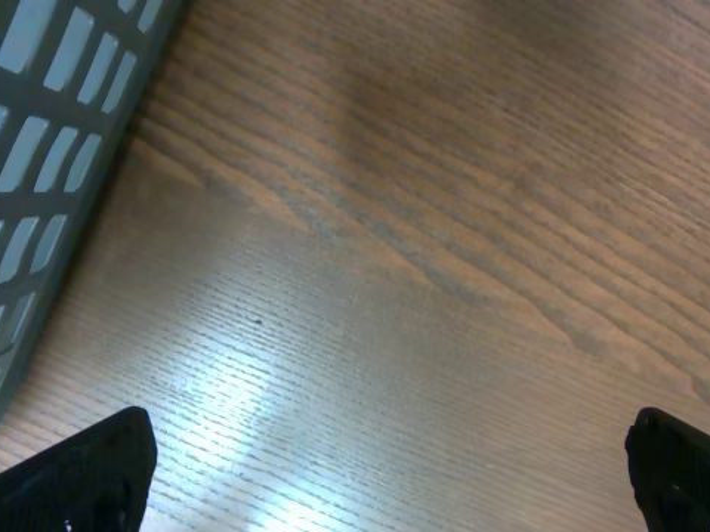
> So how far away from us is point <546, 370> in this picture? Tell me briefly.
From where the picture was taken, point <546, 370> is about 10.6 inches away.
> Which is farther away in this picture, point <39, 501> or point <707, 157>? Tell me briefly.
Of the pair point <39, 501> and point <707, 157>, the one farther out is point <707, 157>.
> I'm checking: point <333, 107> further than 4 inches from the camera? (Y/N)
Y.
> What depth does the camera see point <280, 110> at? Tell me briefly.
Point <280, 110> appears at a camera distance of 10.0 inches.
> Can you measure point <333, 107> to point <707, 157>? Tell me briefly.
The distance separating point <333, 107> and point <707, 157> is roughly 8.4 inches.
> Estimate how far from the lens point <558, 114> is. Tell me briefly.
The distance from the camera to point <558, 114> is 10.0 inches.
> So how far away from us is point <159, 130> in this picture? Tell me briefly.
The camera is separated from point <159, 130> by 10.0 inches.
